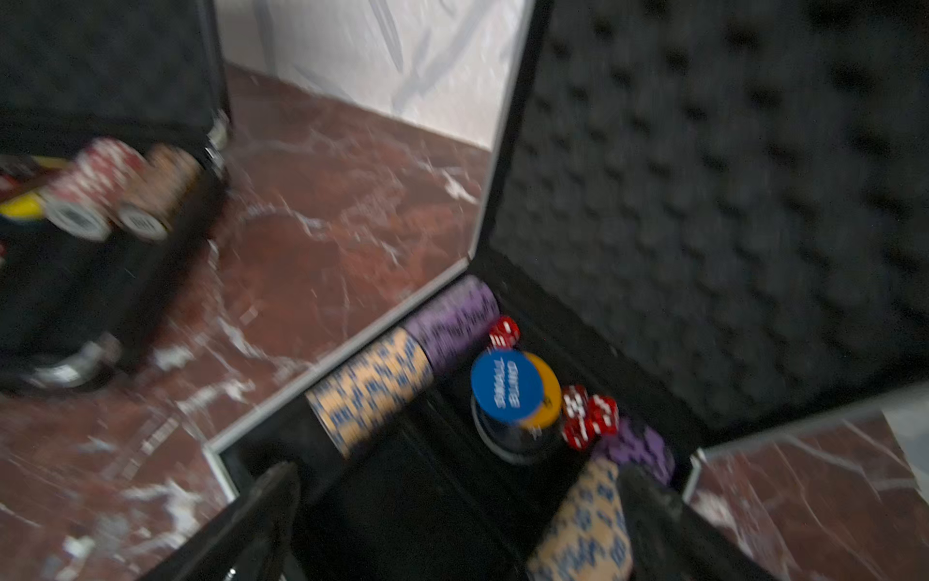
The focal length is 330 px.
Compute the displacement from the fingertips to the black case at [108, 67] in the end-effector frame. [mm] Just the number. Use signs: + is left and down and forward. Answer: +295, -124, +261
How close are the fingertips to the blue disc, distance-wise? [mm] Just the number. Answer: 133
